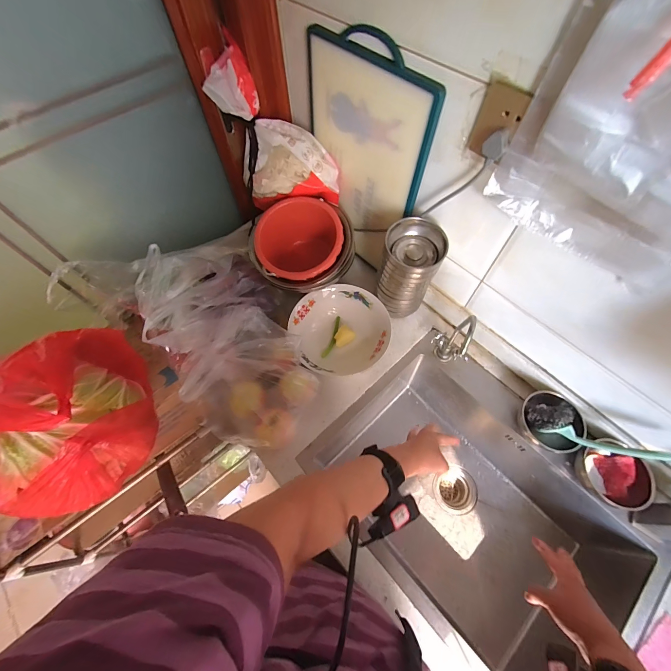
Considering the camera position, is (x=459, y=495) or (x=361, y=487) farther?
(x=459, y=495)

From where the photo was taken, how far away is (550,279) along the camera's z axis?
51.9cm

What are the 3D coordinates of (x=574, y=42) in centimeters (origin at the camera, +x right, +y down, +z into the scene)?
(24.5, -30.0, 31.8)

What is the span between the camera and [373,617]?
1.205 feet

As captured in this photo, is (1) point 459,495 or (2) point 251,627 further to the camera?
(1) point 459,495

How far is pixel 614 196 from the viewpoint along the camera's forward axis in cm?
34.9

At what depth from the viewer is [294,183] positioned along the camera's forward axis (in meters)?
0.68

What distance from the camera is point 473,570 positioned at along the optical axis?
0.71 meters

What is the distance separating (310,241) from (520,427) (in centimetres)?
64.0

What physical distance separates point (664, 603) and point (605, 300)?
1.693 feet

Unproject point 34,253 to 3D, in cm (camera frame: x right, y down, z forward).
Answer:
(-64.6, -17.5, 66.6)

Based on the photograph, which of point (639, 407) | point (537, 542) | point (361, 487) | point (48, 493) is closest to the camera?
point (361, 487)

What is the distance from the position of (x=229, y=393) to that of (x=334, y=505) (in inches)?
14.38

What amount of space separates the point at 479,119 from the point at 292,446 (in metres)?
0.65

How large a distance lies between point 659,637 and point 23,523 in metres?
1.07

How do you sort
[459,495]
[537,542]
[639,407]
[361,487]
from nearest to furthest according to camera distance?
[361,487]
[537,542]
[639,407]
[459,495]

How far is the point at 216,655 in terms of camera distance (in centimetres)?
15.6

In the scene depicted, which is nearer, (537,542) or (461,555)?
(537,542)

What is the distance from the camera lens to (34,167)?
0.57 m

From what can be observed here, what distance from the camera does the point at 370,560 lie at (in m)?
0.56

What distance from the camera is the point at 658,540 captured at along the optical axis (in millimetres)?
546

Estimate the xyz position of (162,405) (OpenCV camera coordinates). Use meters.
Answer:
(-0.351, 0.142, 0.631)

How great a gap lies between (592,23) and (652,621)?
0.83 m
